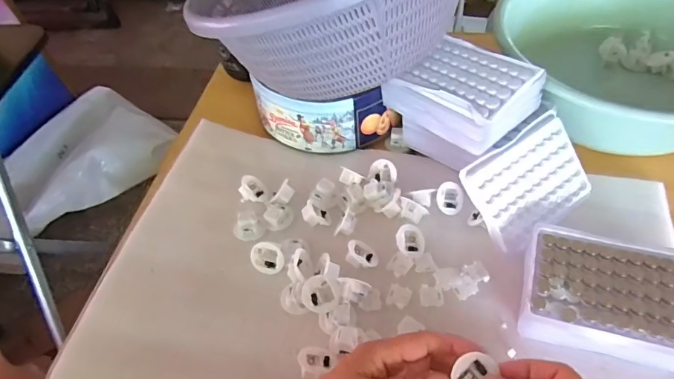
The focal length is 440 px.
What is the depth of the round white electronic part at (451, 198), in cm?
43.9
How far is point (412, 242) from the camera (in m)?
0.407
